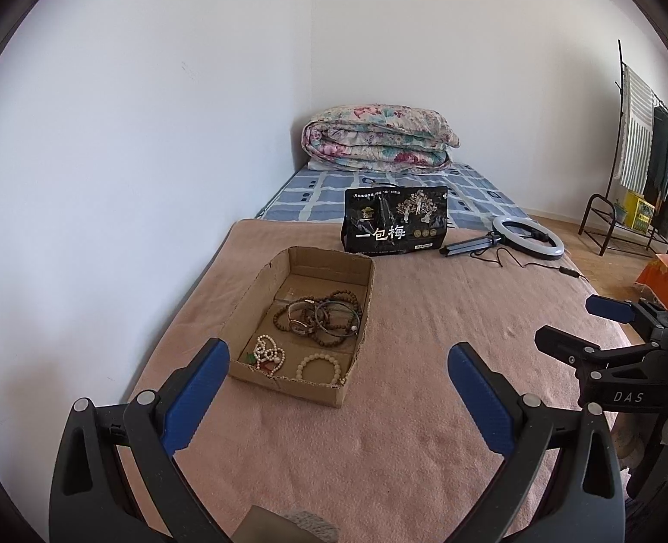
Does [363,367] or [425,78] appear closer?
[363,367]

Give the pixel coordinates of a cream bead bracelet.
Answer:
[320, 368]

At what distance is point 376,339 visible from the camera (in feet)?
1.284

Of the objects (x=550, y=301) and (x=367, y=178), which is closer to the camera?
(x=550, y=301)

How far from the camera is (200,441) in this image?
25.0 cm

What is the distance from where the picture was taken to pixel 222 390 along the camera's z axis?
0.315 m

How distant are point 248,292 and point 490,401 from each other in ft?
1.197

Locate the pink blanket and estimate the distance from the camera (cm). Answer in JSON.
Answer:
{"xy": [421, 323], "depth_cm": 41.6}

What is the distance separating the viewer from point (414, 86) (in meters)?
1.305

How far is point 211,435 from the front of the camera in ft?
0.853

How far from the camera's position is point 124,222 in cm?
30.5

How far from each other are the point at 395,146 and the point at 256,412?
4.027 feet

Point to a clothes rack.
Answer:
(637, 137)

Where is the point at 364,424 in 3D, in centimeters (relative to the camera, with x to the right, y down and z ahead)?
(3.7, 18.5, 28.2)

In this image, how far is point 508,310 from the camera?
0.424 m

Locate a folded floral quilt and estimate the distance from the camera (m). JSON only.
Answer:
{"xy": [378, 139], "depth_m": 1.114}

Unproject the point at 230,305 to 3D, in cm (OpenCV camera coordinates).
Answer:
(-18.4, 6.2, 44.8)

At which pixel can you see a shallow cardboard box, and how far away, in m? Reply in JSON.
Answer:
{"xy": [292, 385], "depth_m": 0.278}

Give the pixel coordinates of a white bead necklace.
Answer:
(268,353)

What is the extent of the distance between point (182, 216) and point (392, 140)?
998mm

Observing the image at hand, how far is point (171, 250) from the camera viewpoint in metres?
0.430

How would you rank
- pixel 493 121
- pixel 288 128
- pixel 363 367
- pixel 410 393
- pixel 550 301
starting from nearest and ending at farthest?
1. pixel 410 393
2. pixel 363 367
3. pixel 550 301
4. pixel 288 128
5. pixel 493 121

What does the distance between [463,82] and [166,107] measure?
1.707m
